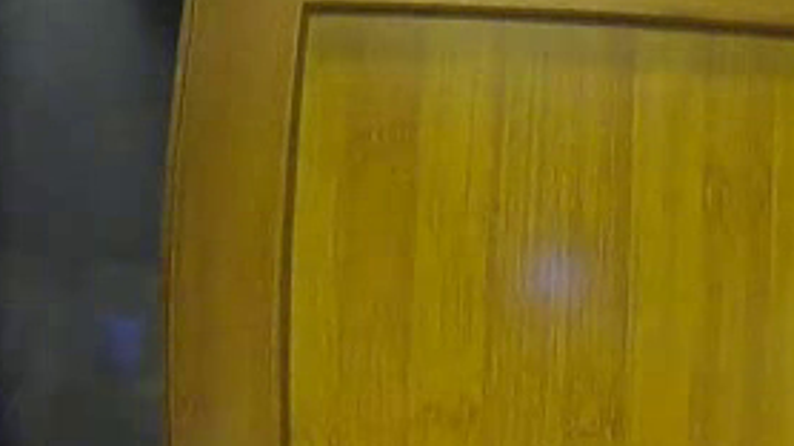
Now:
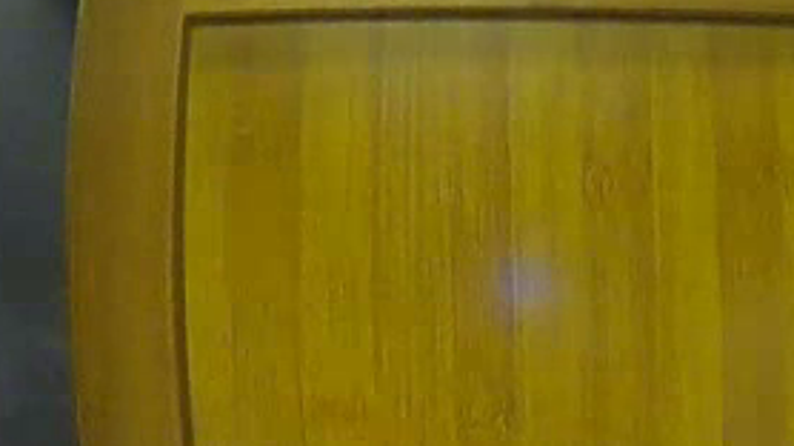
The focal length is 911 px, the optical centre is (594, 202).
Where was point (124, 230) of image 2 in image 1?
[228, 221]
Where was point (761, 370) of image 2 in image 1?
out of view
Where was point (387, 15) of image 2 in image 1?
[513, 15]
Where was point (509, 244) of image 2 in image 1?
[627, 254]
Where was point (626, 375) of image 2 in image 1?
[733, 390]
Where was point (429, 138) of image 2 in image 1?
[552, 143]
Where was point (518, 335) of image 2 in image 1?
[629, 346]
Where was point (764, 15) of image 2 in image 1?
out of view
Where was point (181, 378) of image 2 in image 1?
[280, 376]
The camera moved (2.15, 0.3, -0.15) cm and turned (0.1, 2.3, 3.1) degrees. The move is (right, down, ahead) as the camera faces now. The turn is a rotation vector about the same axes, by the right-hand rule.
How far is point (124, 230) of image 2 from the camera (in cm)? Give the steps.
In image 1: (228, 221)
Lens distortion: too large to triangulate
Estimated depth ≈ 21.6 cm
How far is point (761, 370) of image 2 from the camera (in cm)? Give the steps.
In image 1: out of view, so can't triangulate
Estimated depth ≈ 24.1 cm
